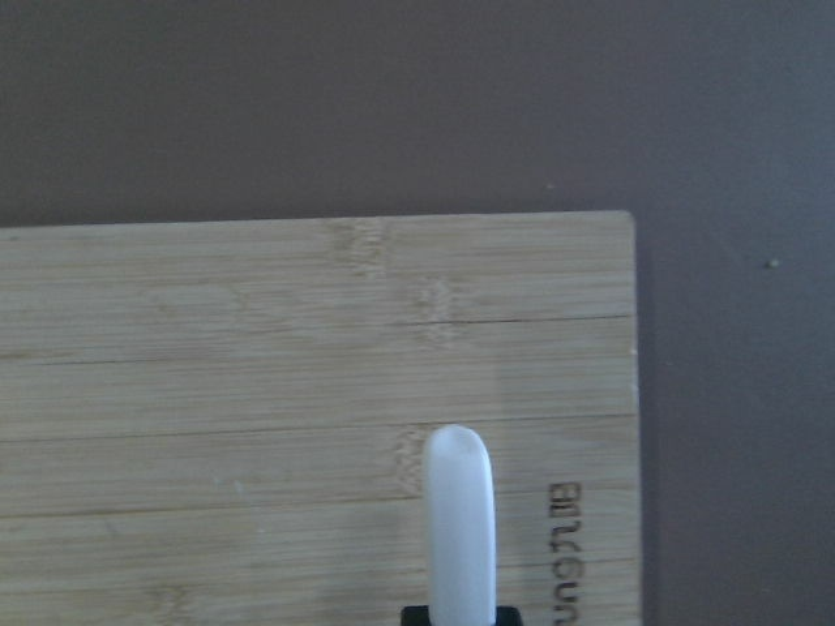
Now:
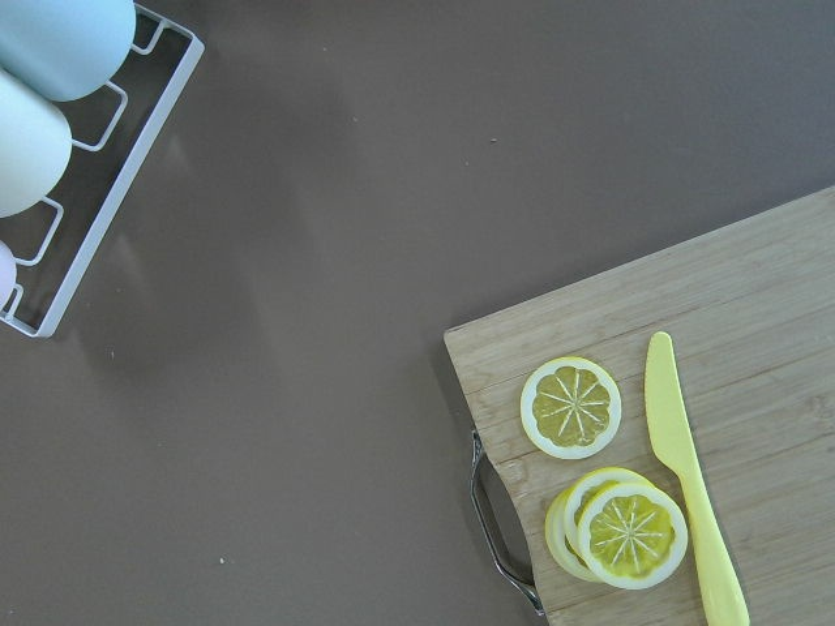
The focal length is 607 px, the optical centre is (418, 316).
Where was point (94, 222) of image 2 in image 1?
out of view
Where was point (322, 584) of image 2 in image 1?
out of view
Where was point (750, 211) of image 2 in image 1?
[221, 219]
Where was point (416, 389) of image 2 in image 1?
out of view
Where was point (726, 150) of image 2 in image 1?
[223, 98]
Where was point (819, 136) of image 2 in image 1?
[386, 132]
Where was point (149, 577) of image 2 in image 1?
out of view
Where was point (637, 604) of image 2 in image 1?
out of view
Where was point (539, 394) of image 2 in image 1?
out of view
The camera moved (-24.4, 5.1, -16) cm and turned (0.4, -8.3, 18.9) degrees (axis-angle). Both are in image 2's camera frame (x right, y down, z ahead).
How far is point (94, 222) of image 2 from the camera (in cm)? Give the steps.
Same point in image 1: out of view, so can't triangulate
Depth ≈ 40.6 cm
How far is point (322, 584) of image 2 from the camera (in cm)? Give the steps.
Same point in image 1: out of view, so can't triangulate
Depth ≈ 38.2 cm
